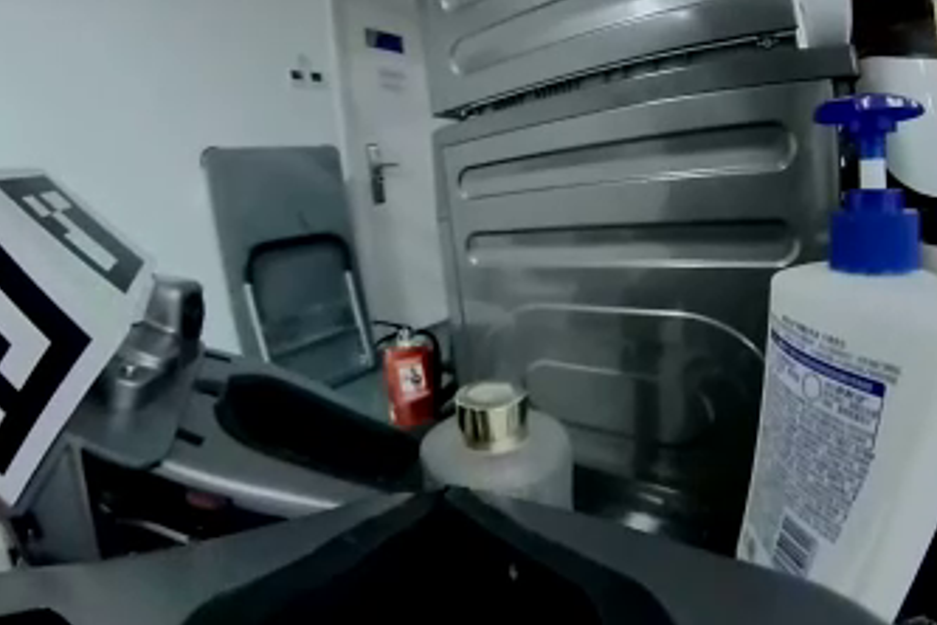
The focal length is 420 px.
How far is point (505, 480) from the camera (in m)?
0.15
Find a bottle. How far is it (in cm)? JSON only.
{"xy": [493, 449], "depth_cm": 16.2}
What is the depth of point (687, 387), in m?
0.43
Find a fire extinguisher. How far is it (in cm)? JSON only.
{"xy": [412, 353], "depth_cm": 98.6}
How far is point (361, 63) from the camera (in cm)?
215.6
